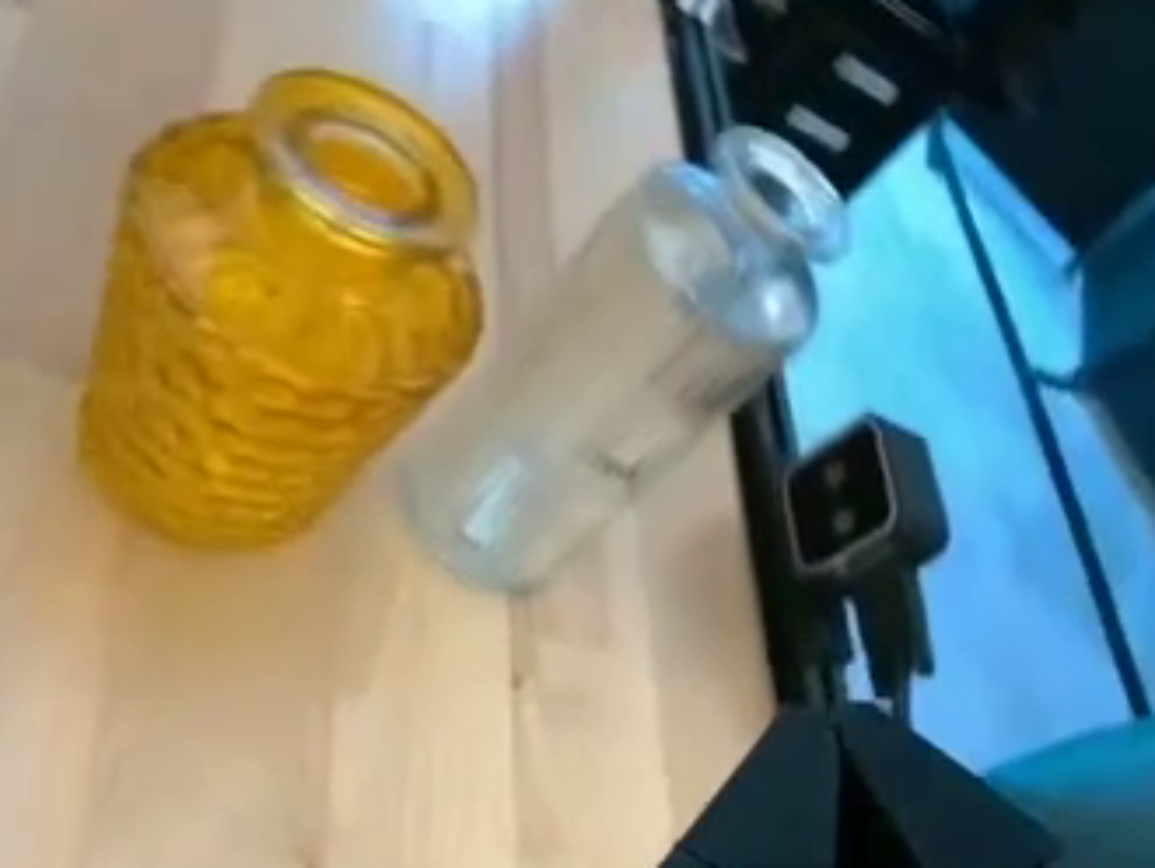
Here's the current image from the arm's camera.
> I'm curious how wide the amber vase is. [millimetres] Tell me briefly.
71 mm wide.
> Guess the length of the amber vase. [millimetres] Tell me briefly.
I'd put the amber vase at 105 mm.
> What's the distance to the amber vase from the camera position? [millimetres] Tell me briefly.
The amber vase sits about 215 mm away.
